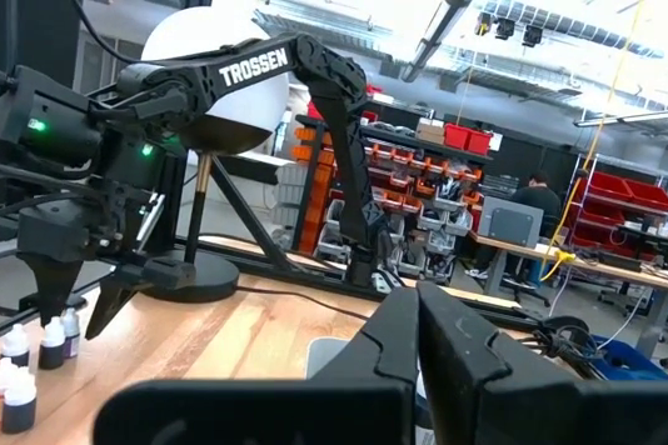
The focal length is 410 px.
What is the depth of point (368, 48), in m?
4.555
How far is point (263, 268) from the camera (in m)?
0.720
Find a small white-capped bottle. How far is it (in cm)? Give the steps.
Position in the image: (53, 356)
Edge pixels: (51, 318), (51, 369)
Span in the image = 369 - 318 = 51 px
Actual span ≈ 4.7 cm
Distance from the camera = focal length * actual span / span in the image = 410 * 4.7 / 51 = 37.8 cm
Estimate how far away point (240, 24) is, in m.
0.552
